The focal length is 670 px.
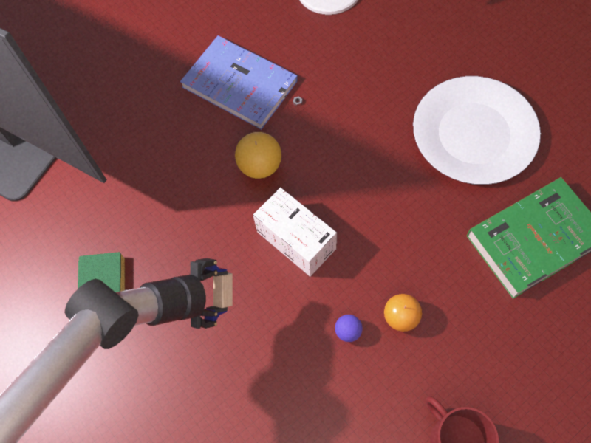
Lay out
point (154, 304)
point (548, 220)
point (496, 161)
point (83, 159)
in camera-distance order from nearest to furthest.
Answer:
point (154, 304)
point (83, 159)
point (548, 220)
point (496, 161)

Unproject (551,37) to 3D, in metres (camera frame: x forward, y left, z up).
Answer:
(1.337, -0.511, 0.368)

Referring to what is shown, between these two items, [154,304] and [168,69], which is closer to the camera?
[154,304]

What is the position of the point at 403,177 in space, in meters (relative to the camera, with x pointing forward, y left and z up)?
(1.227, -0.198, 0.081)

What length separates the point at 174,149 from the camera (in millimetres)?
1272

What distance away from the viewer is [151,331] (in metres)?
1.132

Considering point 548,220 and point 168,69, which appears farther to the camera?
point 168,69

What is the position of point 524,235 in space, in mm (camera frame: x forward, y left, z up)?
(1139, -389, -23)

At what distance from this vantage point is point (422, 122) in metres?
1.254

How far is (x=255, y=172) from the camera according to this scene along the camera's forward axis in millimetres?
1189

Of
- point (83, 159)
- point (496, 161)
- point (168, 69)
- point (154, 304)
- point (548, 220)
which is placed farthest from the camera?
point (168, 69)

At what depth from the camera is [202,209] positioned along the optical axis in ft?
4.000

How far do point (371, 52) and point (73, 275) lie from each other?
71.3cm

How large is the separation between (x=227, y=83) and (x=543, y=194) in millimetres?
622

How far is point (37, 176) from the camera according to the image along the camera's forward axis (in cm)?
125.0

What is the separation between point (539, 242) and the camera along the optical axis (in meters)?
1.133

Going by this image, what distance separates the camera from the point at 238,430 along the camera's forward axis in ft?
3.485

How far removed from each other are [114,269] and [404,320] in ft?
1.631

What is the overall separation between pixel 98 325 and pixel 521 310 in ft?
2.255

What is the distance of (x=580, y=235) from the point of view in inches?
44.67

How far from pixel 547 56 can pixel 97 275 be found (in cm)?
95.1

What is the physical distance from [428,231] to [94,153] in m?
0.642

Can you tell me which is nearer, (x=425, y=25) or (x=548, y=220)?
(x=548, y=220)
